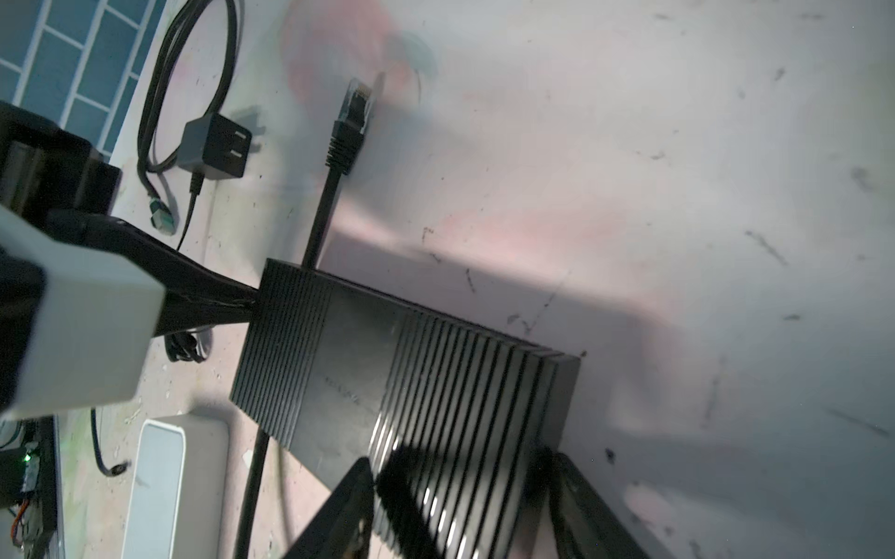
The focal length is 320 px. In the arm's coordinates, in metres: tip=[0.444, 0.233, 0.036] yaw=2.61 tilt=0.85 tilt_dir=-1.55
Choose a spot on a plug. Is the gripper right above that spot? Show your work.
Plug: at (212, 152)
Where the gripper would land: (451, 472)
Offset right in the image ≈ -0.184 m
Offset up in the image ≈ 0.163 m
Image right, in the arm's axes = (cos(yaw), sin(yaw)) = (cos(2.61), sin(2.61)) = (-0.862, 0.507)
Image up, in the arm's axes = (-sin(yaw), cos(yaw)) = (-0.507, -0.862)
Move = offset right · image right + offset up · image up = -0.184 · (-0.862, 0.507) + 0.163 · (-0.507, -0.862) = (0.076, -0.234) m
Target = tip + move = (0.444, 0.233) + (0.076, -0.234) = (0.520, -0.001) m
Distance to move = √(0.076² + (-0.234)²) = 0.246 m
Lined up (within 0.02 m)? 0.246 ≥ 0.02, so no
